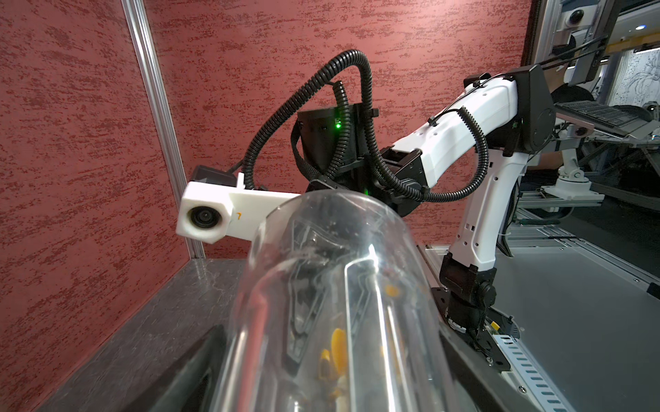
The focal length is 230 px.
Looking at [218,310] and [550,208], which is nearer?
[218,310]

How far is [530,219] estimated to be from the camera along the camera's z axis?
886 millimetres

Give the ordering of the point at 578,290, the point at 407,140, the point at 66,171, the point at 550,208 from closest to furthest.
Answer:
the point at 407,140
the point at 66,171
the point at 578,290
the point at 550,208

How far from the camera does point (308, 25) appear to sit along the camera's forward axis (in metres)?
0.603

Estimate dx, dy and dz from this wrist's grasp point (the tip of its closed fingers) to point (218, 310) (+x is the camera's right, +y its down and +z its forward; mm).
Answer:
(-266, 191, 468)

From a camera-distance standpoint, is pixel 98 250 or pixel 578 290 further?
pixel 578 290

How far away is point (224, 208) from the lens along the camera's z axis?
0.517 ft

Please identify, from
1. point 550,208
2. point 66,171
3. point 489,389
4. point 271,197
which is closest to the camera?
point 489,389

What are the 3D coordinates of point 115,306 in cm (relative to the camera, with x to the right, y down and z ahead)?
(-49.9, 22.5, 54.3)

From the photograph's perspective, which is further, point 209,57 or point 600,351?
point 209,57

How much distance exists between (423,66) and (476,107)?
40.2 cm

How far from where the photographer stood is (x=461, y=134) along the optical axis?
291mm

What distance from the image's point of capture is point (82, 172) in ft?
1.567

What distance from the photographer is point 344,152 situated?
219mm

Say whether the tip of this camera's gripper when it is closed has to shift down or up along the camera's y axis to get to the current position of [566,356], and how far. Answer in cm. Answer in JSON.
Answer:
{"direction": "down", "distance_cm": 20.7}

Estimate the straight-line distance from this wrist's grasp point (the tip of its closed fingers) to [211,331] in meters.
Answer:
0.045

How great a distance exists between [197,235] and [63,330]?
1.758ft

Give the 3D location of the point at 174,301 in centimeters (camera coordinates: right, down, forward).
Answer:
(-39.4, 23.4, 59.6)

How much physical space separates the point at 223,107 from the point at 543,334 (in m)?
0.920

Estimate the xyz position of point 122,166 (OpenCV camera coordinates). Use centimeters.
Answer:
(-50.4, -8.8, 56.8)

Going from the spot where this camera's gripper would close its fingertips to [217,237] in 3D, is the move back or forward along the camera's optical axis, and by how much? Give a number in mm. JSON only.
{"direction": "forward", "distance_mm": 74}

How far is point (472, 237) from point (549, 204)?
95.5 cm

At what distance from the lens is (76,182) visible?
465mm

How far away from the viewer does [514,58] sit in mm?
604

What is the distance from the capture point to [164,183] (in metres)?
0.705

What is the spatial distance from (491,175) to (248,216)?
0.377 meters

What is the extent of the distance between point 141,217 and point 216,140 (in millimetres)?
285
